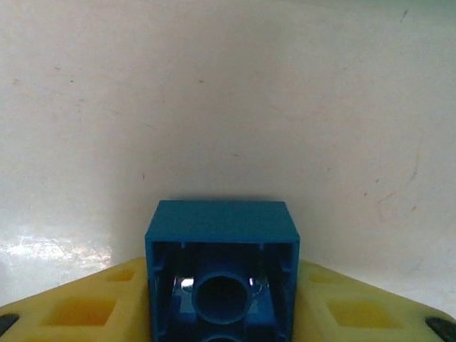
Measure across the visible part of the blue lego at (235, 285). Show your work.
True size ≈ 3.1 cm
Endpoints: (149, 285), (295, 285)
Size in the image = 295 - 149 = 146 px
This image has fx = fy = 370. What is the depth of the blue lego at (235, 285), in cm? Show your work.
Distance = focal length * true size / size in the image = 370 * 3.1 / 146 = 7.9 cm
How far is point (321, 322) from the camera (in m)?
0.06
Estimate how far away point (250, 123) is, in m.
0.09
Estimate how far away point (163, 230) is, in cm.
7.9
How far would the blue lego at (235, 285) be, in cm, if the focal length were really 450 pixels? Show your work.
Distance = focal length * true size / size in the image = 450 * 3.1 / 146 = 9.6 cm
